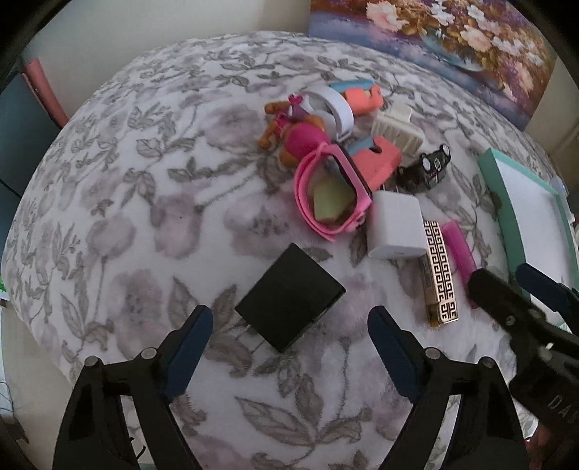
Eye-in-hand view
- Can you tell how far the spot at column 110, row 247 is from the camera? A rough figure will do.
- 6 in
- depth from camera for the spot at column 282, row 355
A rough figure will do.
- 5 in
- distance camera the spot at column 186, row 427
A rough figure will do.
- 4 in
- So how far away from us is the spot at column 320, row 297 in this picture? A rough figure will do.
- 5 in
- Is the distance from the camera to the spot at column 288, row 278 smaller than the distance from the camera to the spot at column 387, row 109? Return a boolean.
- True
